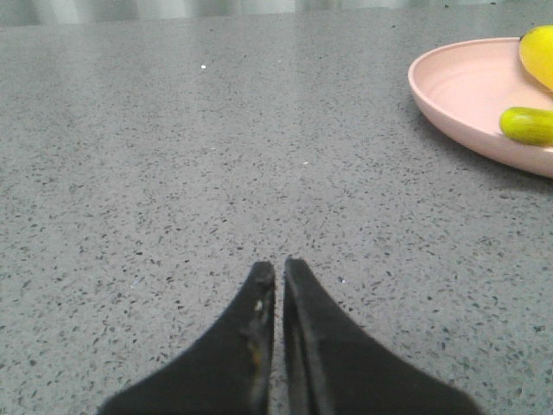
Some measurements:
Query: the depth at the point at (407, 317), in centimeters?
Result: 16.2
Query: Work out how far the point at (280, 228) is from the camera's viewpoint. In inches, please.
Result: 8.2
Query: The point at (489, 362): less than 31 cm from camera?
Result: Yes
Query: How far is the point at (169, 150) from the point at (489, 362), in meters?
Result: 0.211
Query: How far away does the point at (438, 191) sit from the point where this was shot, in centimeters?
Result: 22.7
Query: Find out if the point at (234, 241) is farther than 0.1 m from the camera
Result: Yes
